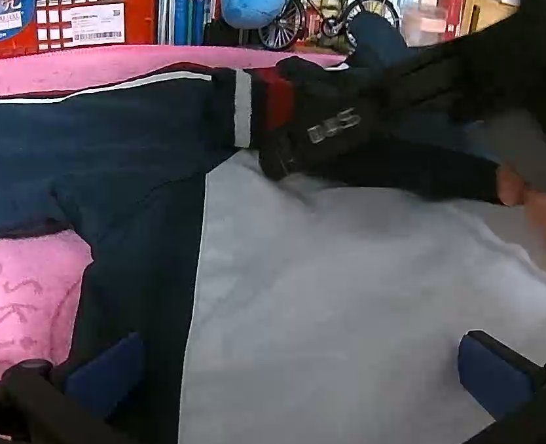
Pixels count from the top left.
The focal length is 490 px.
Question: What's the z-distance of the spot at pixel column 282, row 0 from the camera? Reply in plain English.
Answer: 45.9 cm from the camera.

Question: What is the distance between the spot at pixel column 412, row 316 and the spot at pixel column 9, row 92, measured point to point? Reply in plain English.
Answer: approx 36.7 cm

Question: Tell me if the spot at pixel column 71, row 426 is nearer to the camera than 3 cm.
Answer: no

